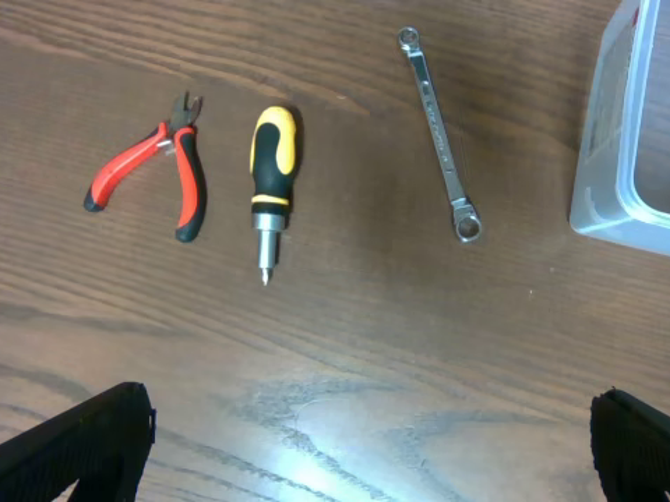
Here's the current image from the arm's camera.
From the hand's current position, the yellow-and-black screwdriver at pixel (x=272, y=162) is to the left.
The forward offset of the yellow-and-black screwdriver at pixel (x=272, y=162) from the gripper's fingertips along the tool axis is 22 centimetres.
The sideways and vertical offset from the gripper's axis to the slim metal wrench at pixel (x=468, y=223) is 7 centimetres to the right and 5 centimetres down.
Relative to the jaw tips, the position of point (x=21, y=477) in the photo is lower.
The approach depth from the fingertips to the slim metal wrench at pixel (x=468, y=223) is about 22 centimetres.
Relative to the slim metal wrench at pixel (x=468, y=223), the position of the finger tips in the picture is lower.
